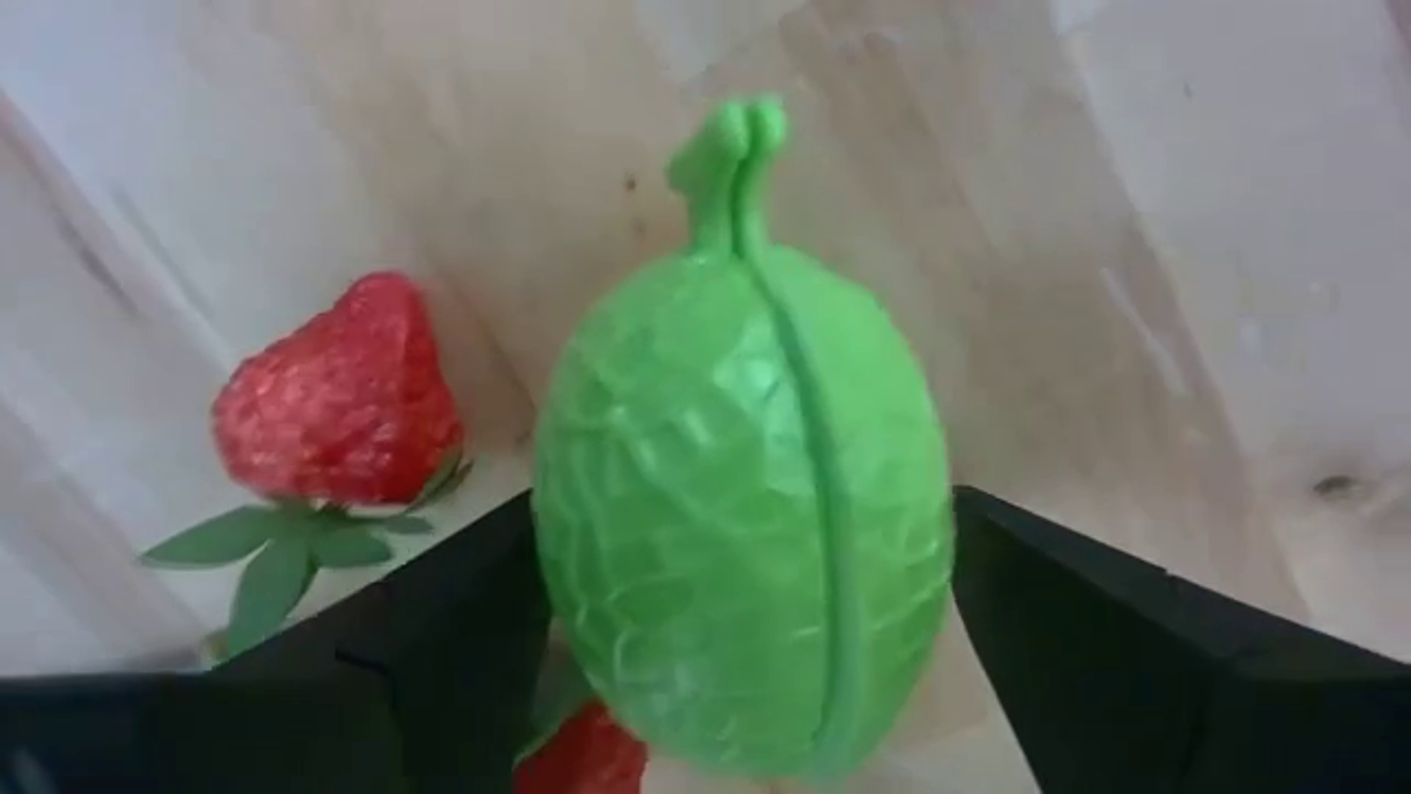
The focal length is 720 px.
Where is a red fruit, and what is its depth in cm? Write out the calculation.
Pixel: (336, 426)
Edge pixels: (249, 486), (434, 354)
Size in the image = √((434 − 249)² + (486 − 354)²) = 227 px
True size ≈ 2.8 cm
Depth = focal length × true size / size in the image = 720 × 2.8 / 227 = 8.9 cm
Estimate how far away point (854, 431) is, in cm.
7.4
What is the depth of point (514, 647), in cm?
8.4
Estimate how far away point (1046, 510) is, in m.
0.106
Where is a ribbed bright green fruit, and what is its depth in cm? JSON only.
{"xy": [741, 492], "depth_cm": 7.2}
